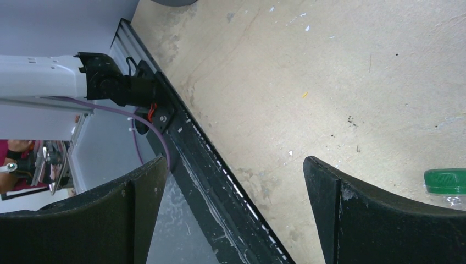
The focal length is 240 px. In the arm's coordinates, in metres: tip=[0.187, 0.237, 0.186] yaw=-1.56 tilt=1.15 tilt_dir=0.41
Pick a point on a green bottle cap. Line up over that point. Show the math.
Green bottle cap: at (445, 180)
Spot straight below the gripper: (333, 159)
Gap right in the image ≈ 0.100 m
Gap up in the image ≈ -0.017 m
Image right, in the arm's axes = (cos(yaw), sin(yaw)) = (cos(-1.56), sin(-1.56)) = (0.011, -1.000)
Image up, in the arm's axes = (-sin(yaw), cos(yaw)) = (1.000, 0.011)
Move = gap right · image right + gap up · image up = 0.100 · (0.011, -1.000) + (-0.017) · (1.000, 0.011) = (-0.016, -0.100) m
Goal = tip + move = (0.187, 0.237) + (-0.016, -0.100) = (0.171, 0.137) m
Length of the move = √((-0.016)² + (-0.100)²) = 0.101 m
Already lined up (within 0.02 m)? 0.101 ≥ 0.02, so no
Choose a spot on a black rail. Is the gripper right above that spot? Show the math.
Black rail: at (220, 181)
Spot straight below the gripper: (333, 159)
Gap right in the image ≈ -0.186 m
Gap up in the image ≈ -0.036 m
Image right, in the arm's axes = (cos(yaw), sin(yaw)) = (cos(-1.56), sin(-1.56)) = (0.011, -1.000)
Image up, in the arm's axes = (-sin(yaw), cos(yaw)) = (1.000, 0.011)
Move = gap right · image right + gap up · image up = -0.186 · (0.011, -1.000) + (-0.036) · (1.000, 0.011) = (-0.038, 0.186) m
Goal = tip + move = (0.187, 0.237) + (-0.038, 0.186) = (0.149, 0.423) m
Length of the move = √((-0.038)² + 0.186²) = 0.190 m
Lined up (within 0.02 m)? 0.190 ≥ 0.02, so no
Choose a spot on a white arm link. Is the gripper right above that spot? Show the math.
White arm link: at (38, 77)
Spot straight below the gripper: (333, 159)
Gap right in the image ≈ -0.365 m
Gap up in the image ≈ 0.129 m
Image right, in the arm's axes = (cos(yaw), sin(yaw)) = (cos(-1.56), sin(-1.56)) = (0.011, -1.000)
Image up, in the arm's axes = (-sin(yaw), cos(yaw)) = (1.000, 0.011)
Move = gap right · image right + gap up · image up = -0.365 · (0.011, -1.000) + 0.129 · (1.000, 0.011) = (0.125, 0.366) m
Goal = tip + move = (0.187, 0.237) + (0.125, 0.366) = (0.312, 0.603) m
Length of the move = √(0.125² + 0.366²) = 0.387 m
Lined up (within 0.02 m)? 0.387 ≥ 0.02, so no
